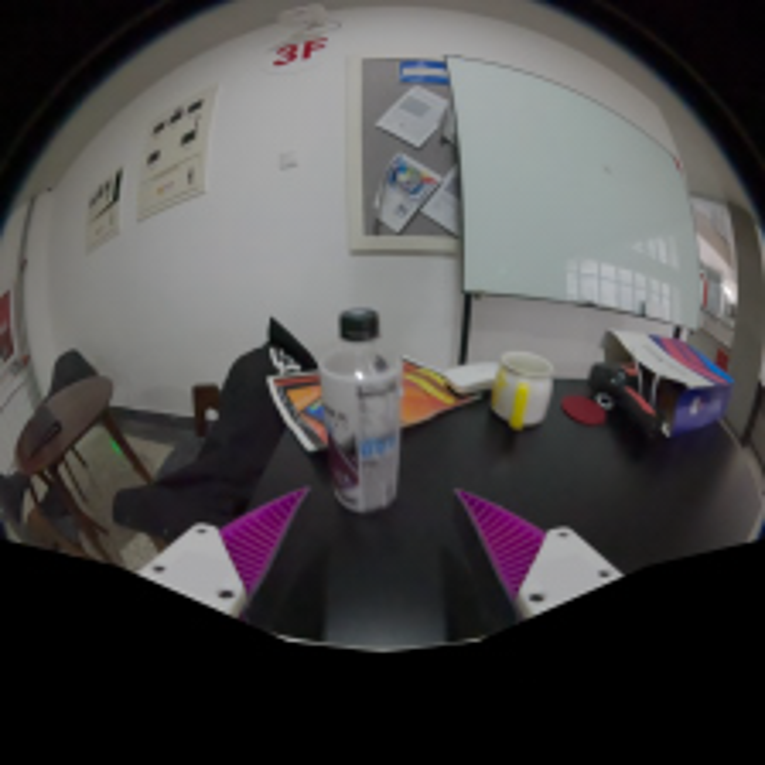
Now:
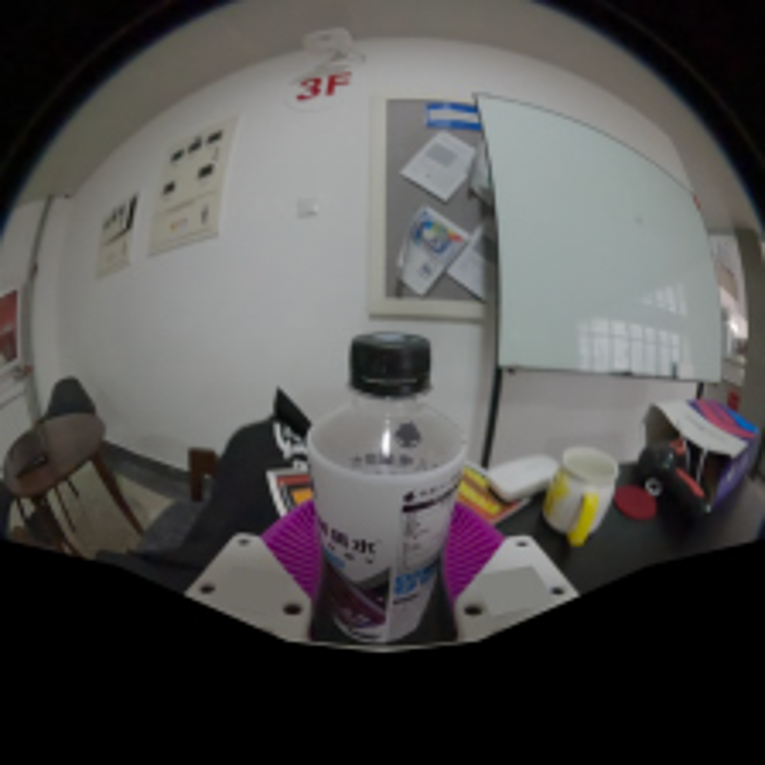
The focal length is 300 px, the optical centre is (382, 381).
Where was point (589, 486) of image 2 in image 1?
[523, 379]
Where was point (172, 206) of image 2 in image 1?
[158, 173]
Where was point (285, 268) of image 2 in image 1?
[269, 215]
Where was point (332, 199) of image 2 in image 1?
[312, 151]
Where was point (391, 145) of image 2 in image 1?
[366, 100]
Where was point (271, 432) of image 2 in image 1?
[267, 355]
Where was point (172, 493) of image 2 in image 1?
[174, 439]
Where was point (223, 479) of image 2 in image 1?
[228, 400]
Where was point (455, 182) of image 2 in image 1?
[428, 131]
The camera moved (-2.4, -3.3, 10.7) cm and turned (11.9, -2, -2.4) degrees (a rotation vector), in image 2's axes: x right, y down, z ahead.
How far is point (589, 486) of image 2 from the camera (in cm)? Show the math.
Same point in image 1: (523, 379)
Lens distortion: too large to triangulate
Depth ≈ 25.1 cm
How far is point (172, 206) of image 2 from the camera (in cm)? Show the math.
Same point in image 1: (158, 173)
Lens distortion: too large to triangulate
Depth ≈ 105.9 cm
